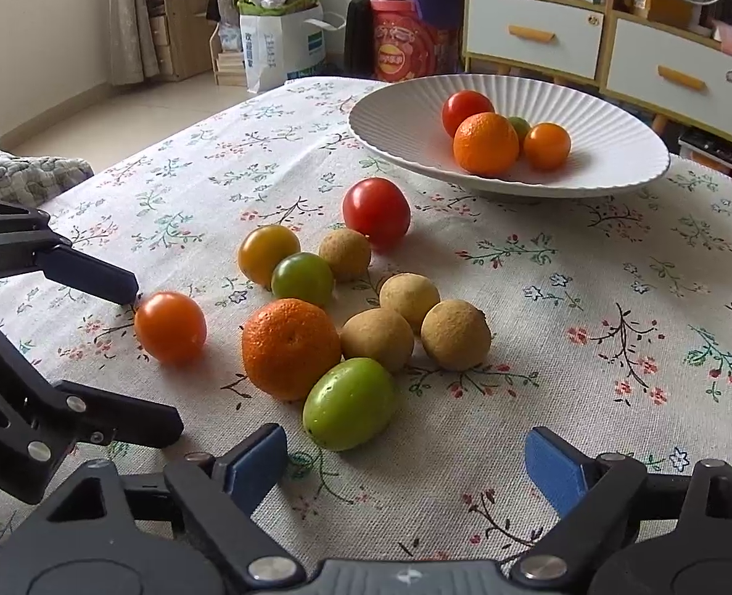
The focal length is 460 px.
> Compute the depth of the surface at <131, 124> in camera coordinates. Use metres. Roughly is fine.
About 1.50 m.
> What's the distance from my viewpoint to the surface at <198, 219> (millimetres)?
That's 270 mm.
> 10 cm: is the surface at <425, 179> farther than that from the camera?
yes
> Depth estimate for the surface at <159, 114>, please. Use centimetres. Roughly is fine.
About 153 cm.
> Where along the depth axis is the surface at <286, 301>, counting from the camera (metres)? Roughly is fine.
I'd say 0.17 m.
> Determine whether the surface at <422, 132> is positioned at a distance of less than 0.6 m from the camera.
yes
